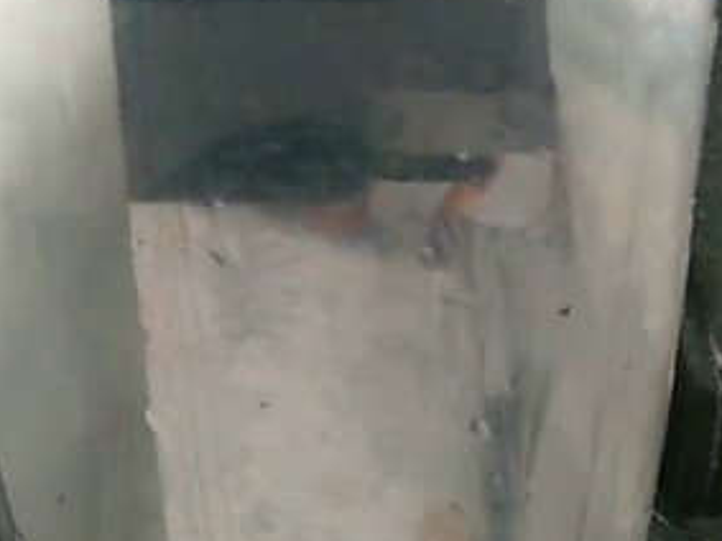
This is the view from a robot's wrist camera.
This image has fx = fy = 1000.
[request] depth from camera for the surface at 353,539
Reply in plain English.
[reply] The distance from the camera to the surface at 353,539 is 3.2 inches.
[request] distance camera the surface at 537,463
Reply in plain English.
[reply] Along the camera's viewing axis, the surface at 537,463 is 3.1 inches out.
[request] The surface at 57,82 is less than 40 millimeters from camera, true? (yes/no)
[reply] No
